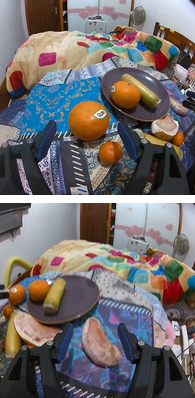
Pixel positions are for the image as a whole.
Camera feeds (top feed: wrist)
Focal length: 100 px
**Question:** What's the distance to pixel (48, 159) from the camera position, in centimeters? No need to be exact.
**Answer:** 12 cm

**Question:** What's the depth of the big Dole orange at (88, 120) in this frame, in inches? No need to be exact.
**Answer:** 5 in

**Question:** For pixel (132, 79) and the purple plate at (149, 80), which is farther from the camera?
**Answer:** the purple plate at (149, 80)

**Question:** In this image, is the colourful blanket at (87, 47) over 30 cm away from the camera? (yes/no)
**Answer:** yes

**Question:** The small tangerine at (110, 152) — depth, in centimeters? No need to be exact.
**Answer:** 12 cm

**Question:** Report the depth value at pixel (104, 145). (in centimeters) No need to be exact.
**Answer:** 13 cm

